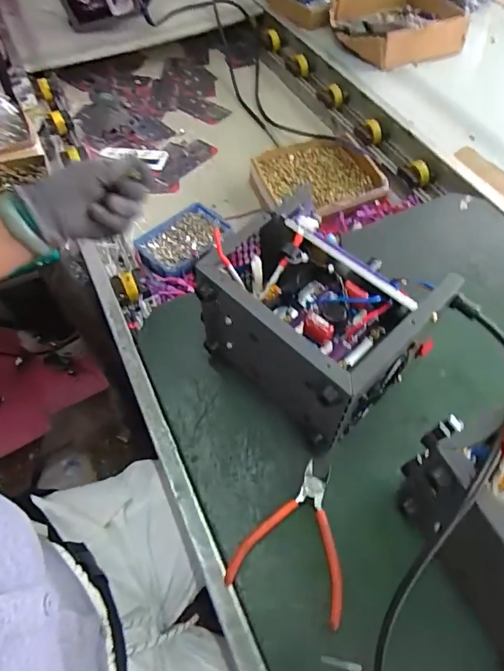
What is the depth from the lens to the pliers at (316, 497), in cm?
46.1
